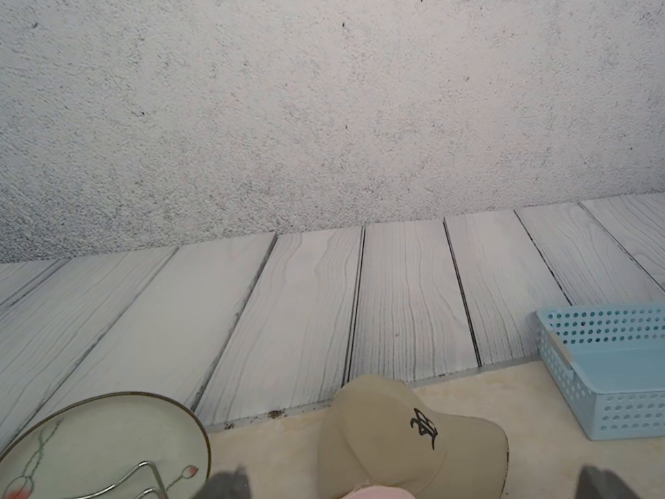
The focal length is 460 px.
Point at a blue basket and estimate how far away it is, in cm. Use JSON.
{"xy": [634, 361], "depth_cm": 74.7}
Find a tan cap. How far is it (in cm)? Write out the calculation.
Location: (390, 441)
Opposite edges: (321, 430), (504, 479)
Size in pixels = √((504 - 321)² + (479 - 430)²) = 189 px
Real size ≈ 21.1 cm
Distance = focal length × real size / size in pixels = 460 × 21.1 / 189 = 51.4 cm
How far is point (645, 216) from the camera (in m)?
0.786
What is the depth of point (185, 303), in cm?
59.2
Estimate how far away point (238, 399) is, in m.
0.634
